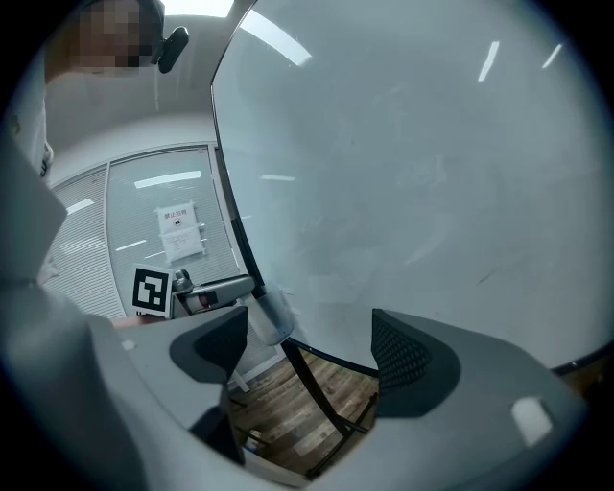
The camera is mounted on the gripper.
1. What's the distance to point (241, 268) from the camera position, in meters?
1.246 meters
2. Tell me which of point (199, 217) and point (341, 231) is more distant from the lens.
point (199, 217)
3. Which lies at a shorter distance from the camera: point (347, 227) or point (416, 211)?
point (416, 211)
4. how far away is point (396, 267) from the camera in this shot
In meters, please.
0.112 meters
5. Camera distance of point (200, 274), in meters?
1.027 meters
